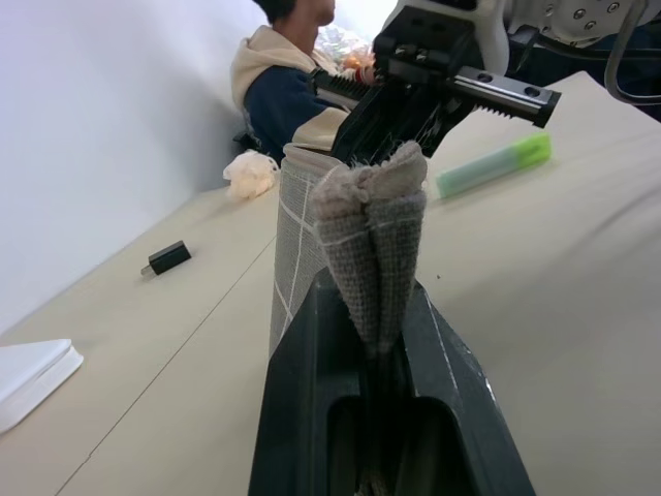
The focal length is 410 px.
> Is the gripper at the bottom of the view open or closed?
Closed on the cloth.
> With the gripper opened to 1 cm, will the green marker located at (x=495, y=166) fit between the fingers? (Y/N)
N
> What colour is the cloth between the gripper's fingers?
The cloth is grey with some lighter lines.
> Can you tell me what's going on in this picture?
A black gripper holds a piece of grey woven cloth over a pale tabletop, with another robot arm, a few scattered objects and a person in the background.
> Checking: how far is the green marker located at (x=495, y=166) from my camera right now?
It's about 38 cm away.
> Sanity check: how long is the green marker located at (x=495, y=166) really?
That's around 11 cm.
